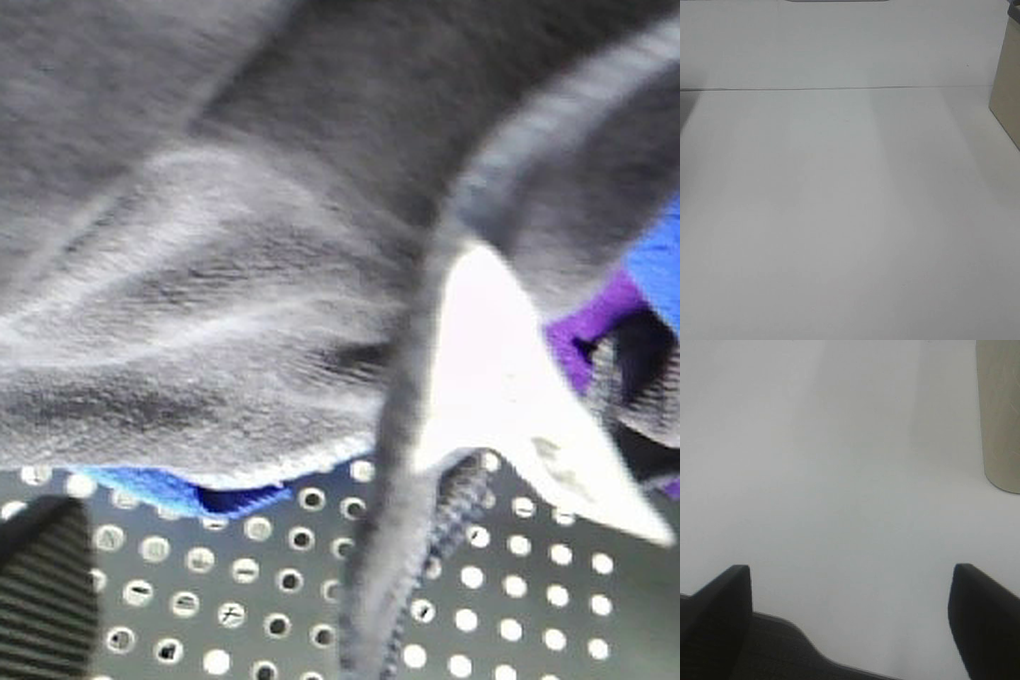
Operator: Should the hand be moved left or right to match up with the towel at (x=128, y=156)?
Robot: Left
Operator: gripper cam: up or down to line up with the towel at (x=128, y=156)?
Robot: Up
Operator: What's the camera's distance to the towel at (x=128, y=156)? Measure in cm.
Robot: 11 centimeters
